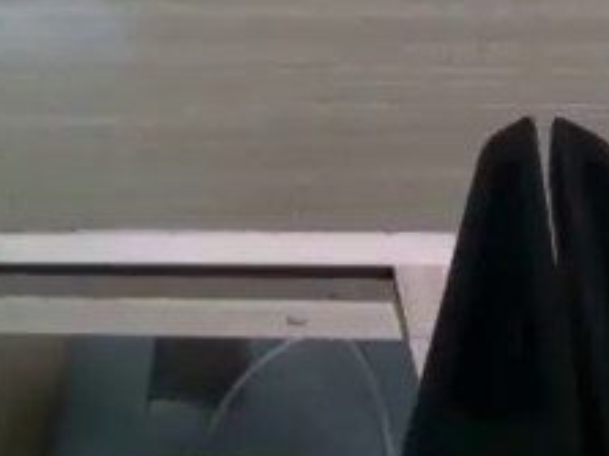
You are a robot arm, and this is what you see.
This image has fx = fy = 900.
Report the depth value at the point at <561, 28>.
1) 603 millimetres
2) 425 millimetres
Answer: 2
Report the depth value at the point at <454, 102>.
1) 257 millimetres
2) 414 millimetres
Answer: 2
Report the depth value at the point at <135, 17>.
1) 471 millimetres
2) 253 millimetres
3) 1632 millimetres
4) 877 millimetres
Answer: 1
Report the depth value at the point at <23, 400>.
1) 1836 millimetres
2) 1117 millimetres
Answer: 2
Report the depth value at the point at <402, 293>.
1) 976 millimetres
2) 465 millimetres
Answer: 2
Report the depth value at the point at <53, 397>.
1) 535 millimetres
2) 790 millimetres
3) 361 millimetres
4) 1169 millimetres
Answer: 4
